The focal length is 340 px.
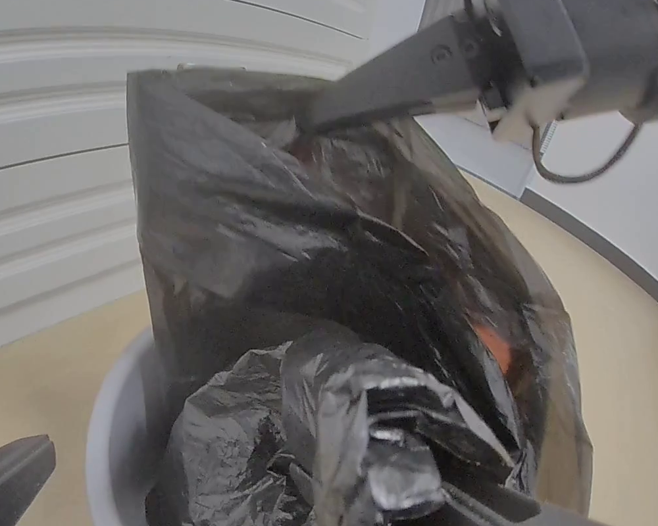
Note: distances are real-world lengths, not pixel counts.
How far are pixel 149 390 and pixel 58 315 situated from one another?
0.352 metres

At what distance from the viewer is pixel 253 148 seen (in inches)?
4.30

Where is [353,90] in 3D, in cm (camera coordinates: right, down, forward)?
(1.2, -6.5, 12.7)

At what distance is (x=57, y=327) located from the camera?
1.248 feet

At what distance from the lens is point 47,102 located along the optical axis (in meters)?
0.237

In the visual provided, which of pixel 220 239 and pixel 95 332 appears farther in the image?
pixel 95 332

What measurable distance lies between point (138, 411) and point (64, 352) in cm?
32.8

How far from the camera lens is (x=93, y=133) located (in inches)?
11.76

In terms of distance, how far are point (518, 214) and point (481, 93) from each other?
6.124 ft

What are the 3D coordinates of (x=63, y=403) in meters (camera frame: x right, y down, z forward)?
(-0.310, 0.177, 0.307)

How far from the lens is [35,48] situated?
201mm

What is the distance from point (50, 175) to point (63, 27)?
15.9 centimetres

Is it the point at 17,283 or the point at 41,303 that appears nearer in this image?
the point at 17,283

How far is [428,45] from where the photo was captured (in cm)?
11.3

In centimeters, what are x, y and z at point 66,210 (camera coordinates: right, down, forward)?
(-29.9, -6.7, 31.4)

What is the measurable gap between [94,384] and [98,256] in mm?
176

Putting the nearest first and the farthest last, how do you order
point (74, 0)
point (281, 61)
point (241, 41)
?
point (74, 0) → point (241, 41) → point (281, 61)

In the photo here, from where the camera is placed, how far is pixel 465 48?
0.364ft

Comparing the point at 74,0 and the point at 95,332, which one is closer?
the point at 74,0

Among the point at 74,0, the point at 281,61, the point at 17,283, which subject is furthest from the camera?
the point at 281,61

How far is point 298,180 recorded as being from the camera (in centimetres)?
11.4

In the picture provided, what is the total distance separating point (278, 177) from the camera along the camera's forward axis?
112 mm

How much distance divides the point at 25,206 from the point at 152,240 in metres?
0.295
